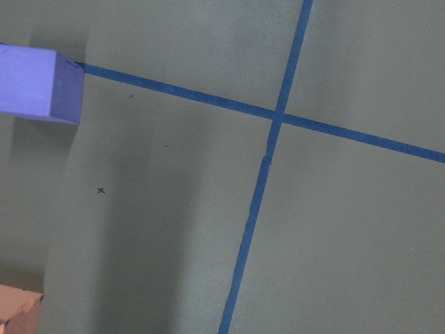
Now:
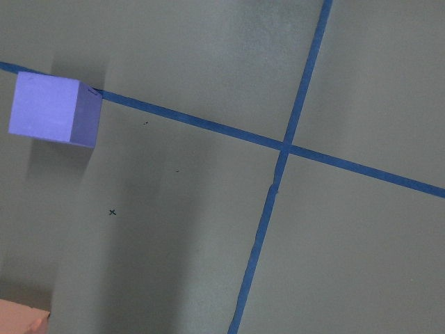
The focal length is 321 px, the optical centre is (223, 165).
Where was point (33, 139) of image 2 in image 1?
[14, 117]
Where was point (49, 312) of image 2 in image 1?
[41, 294]
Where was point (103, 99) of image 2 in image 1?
[85, 72]
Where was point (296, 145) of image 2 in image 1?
[289, 113]
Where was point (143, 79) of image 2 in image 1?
[126, 50]
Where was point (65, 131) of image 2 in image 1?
[44, 105]
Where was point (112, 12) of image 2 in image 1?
out of view
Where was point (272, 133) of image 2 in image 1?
[264, 102]
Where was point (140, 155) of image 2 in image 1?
[126, 130]
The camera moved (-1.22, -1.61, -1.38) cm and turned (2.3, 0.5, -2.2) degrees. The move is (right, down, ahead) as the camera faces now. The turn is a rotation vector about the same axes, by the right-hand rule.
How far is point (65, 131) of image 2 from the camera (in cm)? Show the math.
Match in image 1: (44, 105)
Lens distortion: small
Corrected for the turn = (44, 105) rotated by (-2.3, -0.5, 2.2) degrees = (44, 111)
Disparity in x = 44 - 65 = -21 px
Pixels from centre = 44 - 223 = -179 px
Depth = (focal length × move right - pixels from centre × move ahead) / disparity = (321 × (-1.22) - (-179) × (-1.38)) / (-21) = (-391.62 - 247.02) / (-21) = -638.64 / (-21) = 30.4 cm
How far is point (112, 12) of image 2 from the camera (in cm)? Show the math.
Match in image 1: out of view, so can't triangulate
Depth by eye ≈ 36.5 cm
